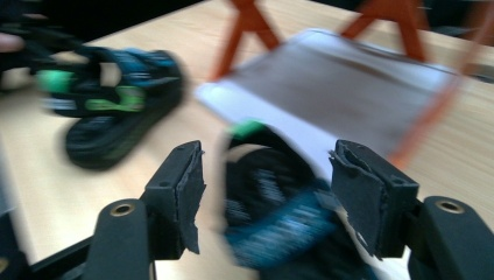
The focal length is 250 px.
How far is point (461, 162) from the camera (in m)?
0.239
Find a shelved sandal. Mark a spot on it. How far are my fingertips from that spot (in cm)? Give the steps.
Where the fingertips would meet: pixel (266, 154), depth ≈ 11.2 cm
Shelved sandal: pixel (120, 109), depth ≈ 25.6 cm
Ahead = object depth - fingertip depth = 25.6 - 11.2 = 14.4 cm
Right of the fingertips ≈ -13.7 cm
Down from the fingertips ≈ -3.8 cm
Total distance = √(ahead² + right² + down²) = √(14.4² + (-13.7)² + (-3.8)²) = 20.2 cm
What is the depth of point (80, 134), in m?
0.253
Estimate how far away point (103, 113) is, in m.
0.242
